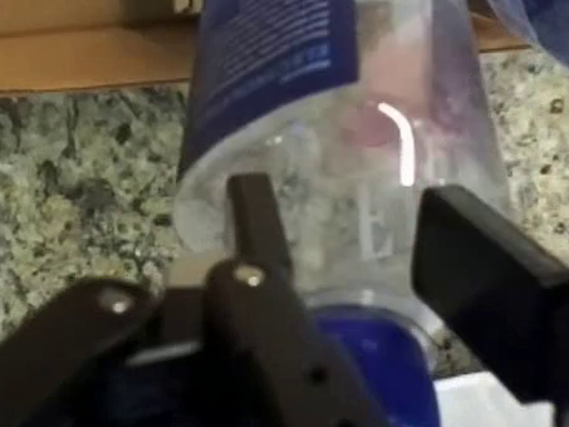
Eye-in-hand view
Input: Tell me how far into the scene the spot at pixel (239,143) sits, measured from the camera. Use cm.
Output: approximately 19.5 centimetres
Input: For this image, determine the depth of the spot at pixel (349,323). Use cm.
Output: approximately 16.9 centimetres
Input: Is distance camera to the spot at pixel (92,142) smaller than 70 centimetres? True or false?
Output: true
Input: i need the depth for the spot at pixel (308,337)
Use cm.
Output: approximately 10.7 centimetres
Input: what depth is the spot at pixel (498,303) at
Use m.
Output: approximately 0.140 metres
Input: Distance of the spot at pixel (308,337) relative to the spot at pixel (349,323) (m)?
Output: approximately 0.063 metres
